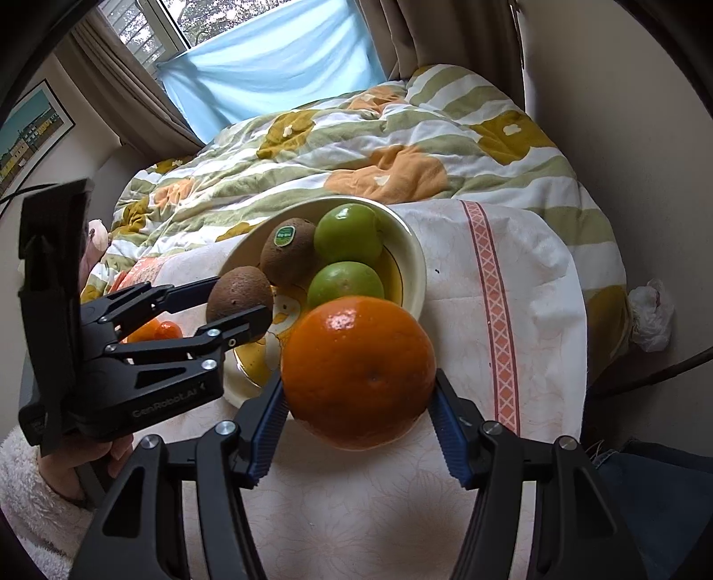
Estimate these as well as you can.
[request] Not the length, the width: how wide is the orange at (x=357, y=359)? A rough figure will do.
[reply] Approximately 54 millimeters.
[request] Estimate the distance between the camera and the orange at (x=357, y=359). A rough figure will do.
[reply] Approximately 81 millimeters.
